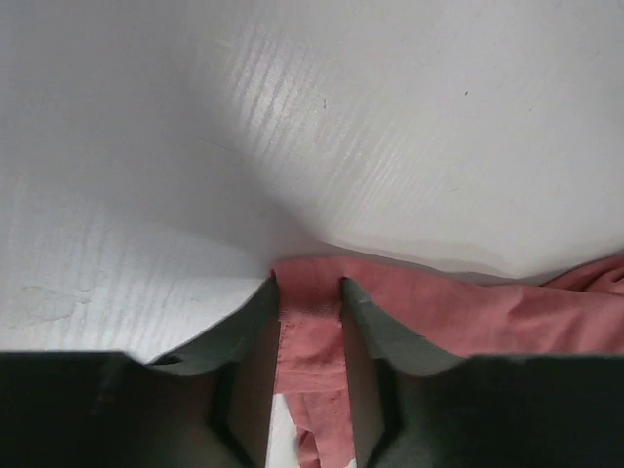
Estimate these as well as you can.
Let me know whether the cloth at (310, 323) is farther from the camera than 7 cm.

Yes

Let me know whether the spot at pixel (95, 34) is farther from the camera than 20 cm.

No

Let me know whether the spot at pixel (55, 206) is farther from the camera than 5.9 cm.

Yes

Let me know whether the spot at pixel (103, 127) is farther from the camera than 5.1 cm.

Yes

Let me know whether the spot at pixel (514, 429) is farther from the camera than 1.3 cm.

Yes

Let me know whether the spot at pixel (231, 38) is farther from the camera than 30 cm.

No

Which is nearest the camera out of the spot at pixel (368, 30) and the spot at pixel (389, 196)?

The spot at pixel (368, 30)

